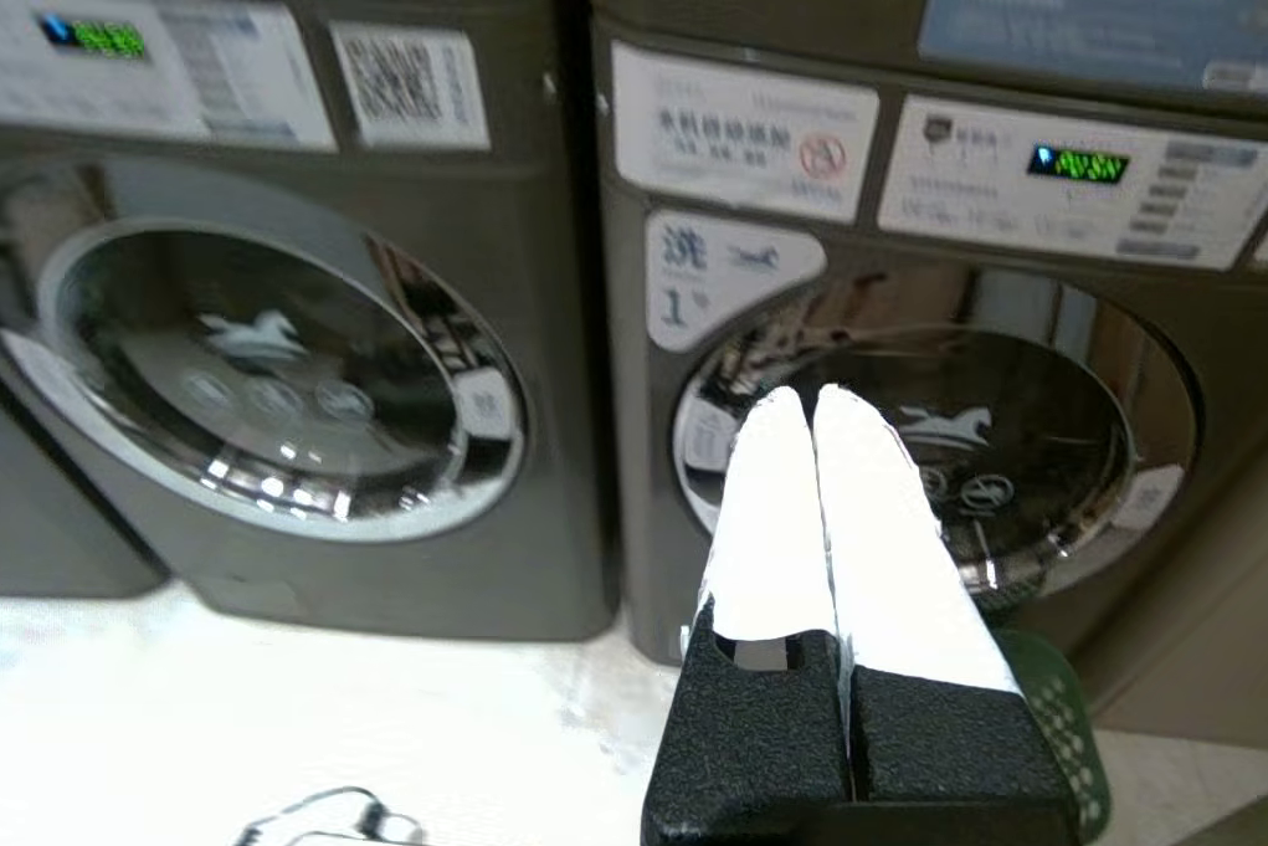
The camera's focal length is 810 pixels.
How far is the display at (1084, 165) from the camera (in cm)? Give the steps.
True size ≈ 6.5 cm
Opposite edges: (1031, 159), (1125, 170)
Apparent size = √((1125 - 1031)² + (170 - 159)²) = 95 px
Distance = focal length · true size / apparent size = 810 · 6.5 / 95 = 55.4 cm
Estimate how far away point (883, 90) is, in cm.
52.9
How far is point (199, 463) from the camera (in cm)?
93.7
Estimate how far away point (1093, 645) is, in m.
1.169
